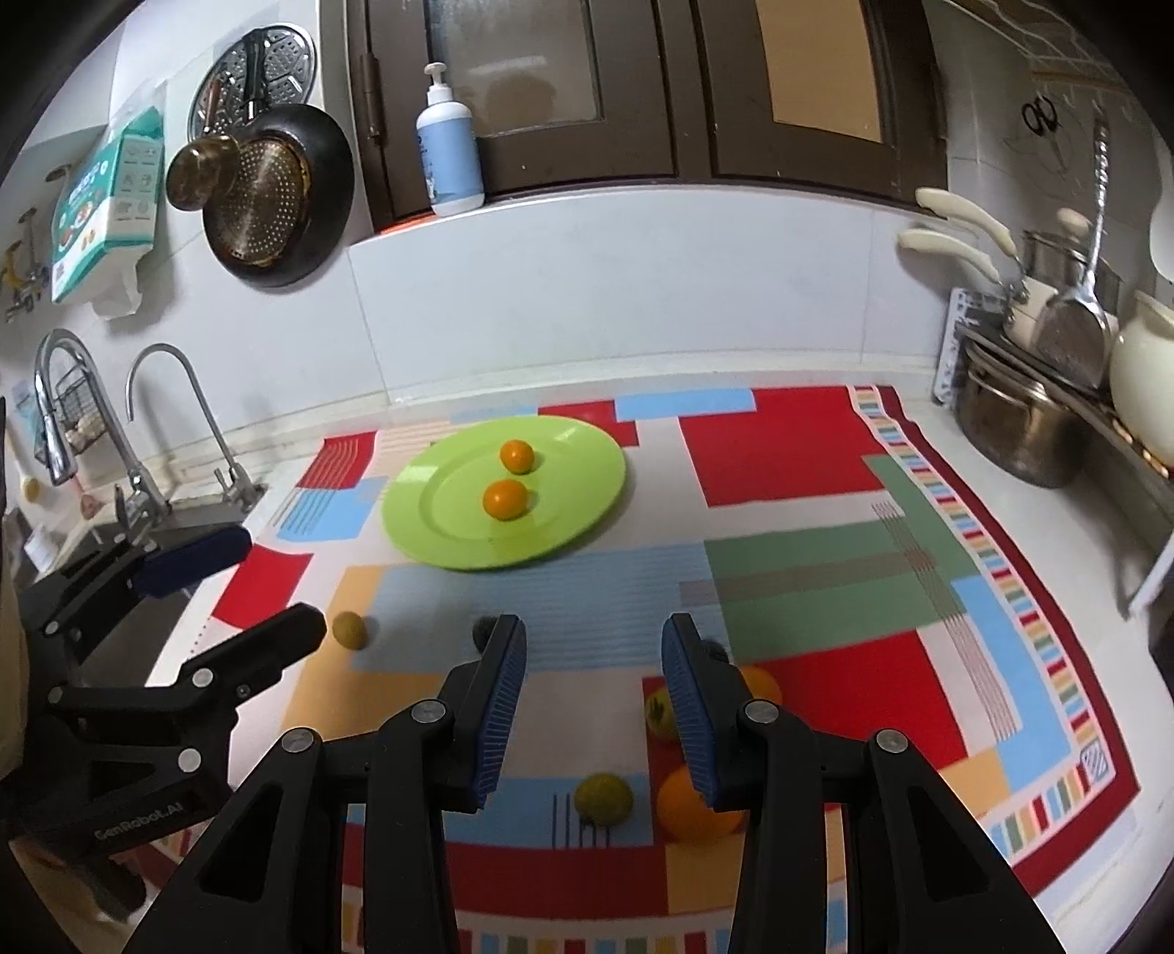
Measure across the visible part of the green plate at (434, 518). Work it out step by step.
Actual span ≈ 21.4 cm
Edges: (387, 531), (622, 452)
Apparent span = √((622 - 387)² + (531 - 452)²) = 248 px
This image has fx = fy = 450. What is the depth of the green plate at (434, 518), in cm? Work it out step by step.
Distance from the camera = focal length · actual span / apparent span = 450 · 21.4 / 248 = 38.8 cm
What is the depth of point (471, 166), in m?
0.356
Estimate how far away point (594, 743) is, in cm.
21.6
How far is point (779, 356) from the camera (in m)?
0.471
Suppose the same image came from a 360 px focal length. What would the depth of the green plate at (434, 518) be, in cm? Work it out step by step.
Distance from the camera = focal length · actual span / apparent span = 360 · 21.4 / 248 = 31.1 cm
